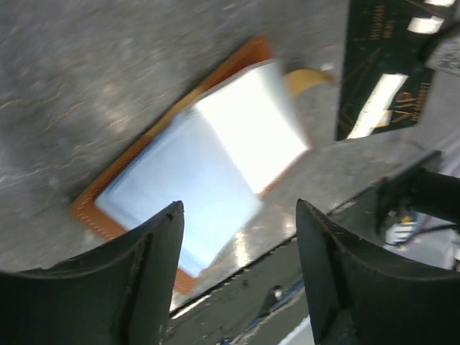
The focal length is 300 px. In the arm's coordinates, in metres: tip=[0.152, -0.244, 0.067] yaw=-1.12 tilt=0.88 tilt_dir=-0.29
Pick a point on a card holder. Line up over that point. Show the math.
Card holder: pixel (256, 52)
Spot straight below the gripper: (188, 186)
Error right in the picture ≈ 0.055 m
Error up in the picture ≈ 0.083 m
Picture right, in the arm's axes = (cos(yaw), sin(yaw)) = (cos(-1.12), sin(-1.12)) = (0.436, -0.900)
Picture up, in the arm's axes = (-sin(yaw), cos(yaw)) = (0.900, 0.436)
Move = error right * picture right + error up * picture up = 0.055 * (0.436, -0.900) + 0.083 * (0.900, 0.436) = (0.099, -0.013) m
Target = tip + move = (0.152, -0.244) + (0.099, -0.013) = (0.251, -0.257) m
Distance to move = sqrt(0.099^2 + (-0.013)^2) = 0.100 m
Lined up before the move (within 0.02 m)? 0.100 >= 0.02, so no
